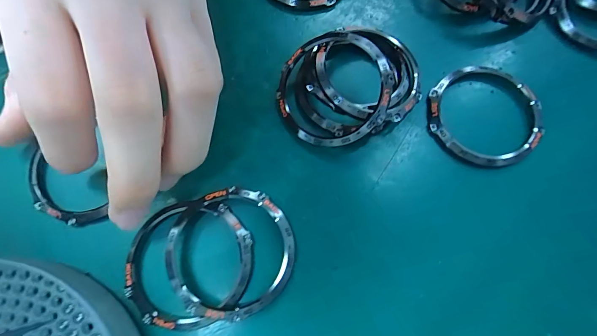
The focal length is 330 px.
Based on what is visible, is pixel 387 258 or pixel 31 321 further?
pixel 387 258

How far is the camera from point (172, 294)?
0.400 ft

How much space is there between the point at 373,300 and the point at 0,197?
22.5 centimetres

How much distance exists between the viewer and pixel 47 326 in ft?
0.373

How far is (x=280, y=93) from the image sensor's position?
0.142 m

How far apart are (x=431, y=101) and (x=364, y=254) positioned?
13.2 centimetres

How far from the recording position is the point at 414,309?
8.42 inches

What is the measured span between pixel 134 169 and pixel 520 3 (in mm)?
190

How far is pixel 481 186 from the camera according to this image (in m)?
0.137

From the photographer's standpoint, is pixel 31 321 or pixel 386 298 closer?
pixel 31 321

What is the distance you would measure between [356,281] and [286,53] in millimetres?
171

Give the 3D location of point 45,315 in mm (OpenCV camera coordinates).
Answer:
(-89, 52, 115)

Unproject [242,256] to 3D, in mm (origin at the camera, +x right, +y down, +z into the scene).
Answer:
(-22, 34, 126)

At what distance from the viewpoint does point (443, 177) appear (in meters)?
0.159

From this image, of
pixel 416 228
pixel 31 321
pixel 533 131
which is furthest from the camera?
pixel 416 228

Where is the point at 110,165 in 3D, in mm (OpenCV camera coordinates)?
(-58, -1, 102)

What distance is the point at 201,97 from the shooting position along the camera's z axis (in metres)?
0.104

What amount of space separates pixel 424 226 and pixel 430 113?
0.079 m

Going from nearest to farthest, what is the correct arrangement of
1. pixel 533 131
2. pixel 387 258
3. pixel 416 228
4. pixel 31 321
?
1. pixel 31 321
2. pixel 533 131
3. pixel 416 228
4. pixel 387 258

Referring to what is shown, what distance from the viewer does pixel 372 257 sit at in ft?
0.764

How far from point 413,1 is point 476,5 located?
0.029m

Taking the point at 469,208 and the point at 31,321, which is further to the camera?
the point at 469,208

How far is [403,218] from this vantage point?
207mm
